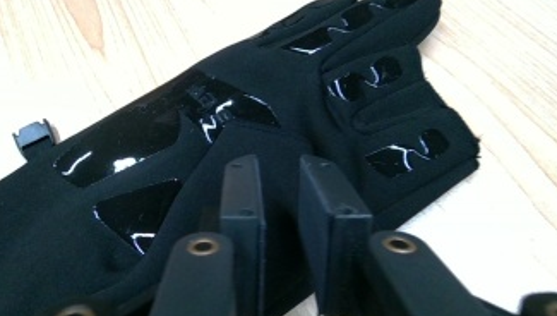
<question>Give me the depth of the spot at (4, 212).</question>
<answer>10.7 cm</answer>
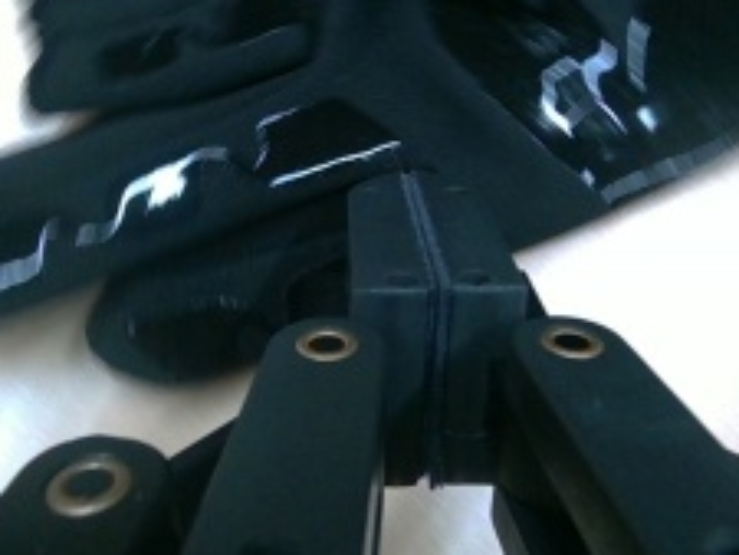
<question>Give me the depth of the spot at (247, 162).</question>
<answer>10.2 cm</answer>
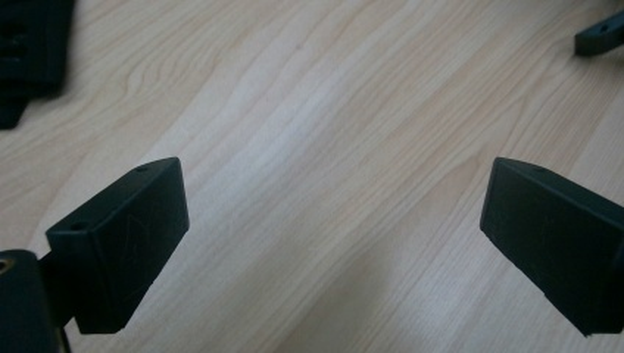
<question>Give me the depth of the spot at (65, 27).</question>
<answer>17.4 cm</answer>
